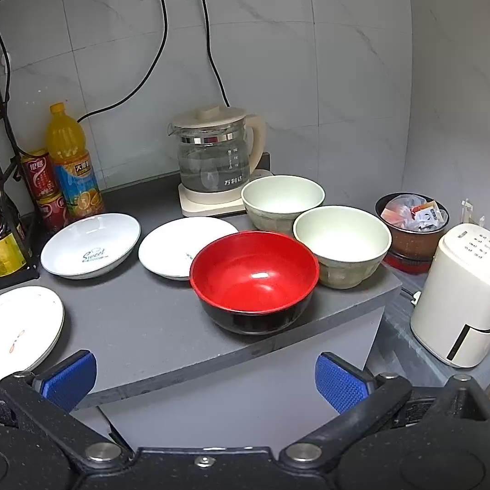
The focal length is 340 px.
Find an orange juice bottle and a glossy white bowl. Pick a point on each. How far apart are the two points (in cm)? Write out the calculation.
Orange juice bottle: pixel (66, 137), depth ≈ 57.9 cm
Glossy white bowl: pixel (94, 245), depth ≈ 63.7 cm
Offset across the image ≈ 21.3 cm
Depth offset = 63.7 − 57.9 = 5.8 cm
Total distance = √(offset across the image² + depth offset²) = √(21.3² + 5.8²) = 22.1 cm
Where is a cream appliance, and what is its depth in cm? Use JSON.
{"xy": [475, 273], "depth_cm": 45.3}
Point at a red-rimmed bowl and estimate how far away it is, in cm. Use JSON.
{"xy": [254, 282], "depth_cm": 47.5}
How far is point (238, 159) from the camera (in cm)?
61.9
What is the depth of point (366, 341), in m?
0.53
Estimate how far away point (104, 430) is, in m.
0.46
